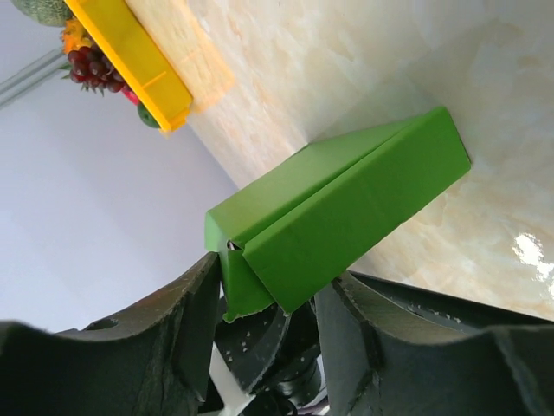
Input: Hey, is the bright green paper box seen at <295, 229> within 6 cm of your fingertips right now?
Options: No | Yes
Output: Yes
